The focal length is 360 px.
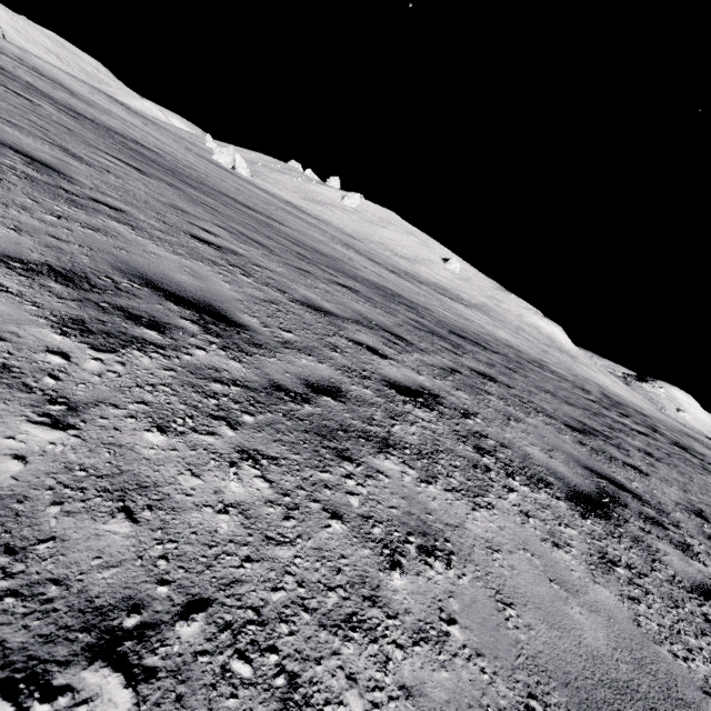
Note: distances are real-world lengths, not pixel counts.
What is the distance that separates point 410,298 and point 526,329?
154ft

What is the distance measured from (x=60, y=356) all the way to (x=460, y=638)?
2.19 meters

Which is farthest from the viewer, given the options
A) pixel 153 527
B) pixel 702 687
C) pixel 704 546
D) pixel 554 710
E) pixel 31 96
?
pixel 31 96

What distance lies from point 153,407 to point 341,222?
199ft

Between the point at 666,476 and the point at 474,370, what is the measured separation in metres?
4.71

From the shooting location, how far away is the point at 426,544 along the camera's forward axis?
1.83m

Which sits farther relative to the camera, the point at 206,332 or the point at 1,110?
the point at 1,110

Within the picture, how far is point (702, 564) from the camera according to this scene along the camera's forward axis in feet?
12.2

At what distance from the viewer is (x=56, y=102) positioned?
15117 millimetres

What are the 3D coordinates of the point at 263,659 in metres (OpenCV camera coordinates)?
(-0.27, 0.88, 1.03)

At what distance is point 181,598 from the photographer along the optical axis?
106 centimetres

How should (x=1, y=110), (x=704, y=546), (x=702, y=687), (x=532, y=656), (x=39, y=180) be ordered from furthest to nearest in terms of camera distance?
(x=1, y=110) → (x=704, y=546) → (x=39, y=180) → (x=702, y=687) → (x=532, y=656)

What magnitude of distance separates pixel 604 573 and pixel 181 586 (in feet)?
9.31

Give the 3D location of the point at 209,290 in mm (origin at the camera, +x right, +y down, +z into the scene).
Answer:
(-1518, -675, 3693)

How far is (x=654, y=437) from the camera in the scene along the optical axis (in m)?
15.4

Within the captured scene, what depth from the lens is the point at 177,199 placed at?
8.23 metres

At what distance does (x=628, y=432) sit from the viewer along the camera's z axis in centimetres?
1166

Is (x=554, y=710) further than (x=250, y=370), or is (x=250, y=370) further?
(x=250, y=370)

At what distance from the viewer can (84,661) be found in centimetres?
85

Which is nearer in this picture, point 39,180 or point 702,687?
point 702,687

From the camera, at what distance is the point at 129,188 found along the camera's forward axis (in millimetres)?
6520

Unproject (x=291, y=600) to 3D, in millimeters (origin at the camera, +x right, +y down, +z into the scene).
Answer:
(-220, 844, 1225)

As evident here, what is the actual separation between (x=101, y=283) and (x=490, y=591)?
3167 millimetres
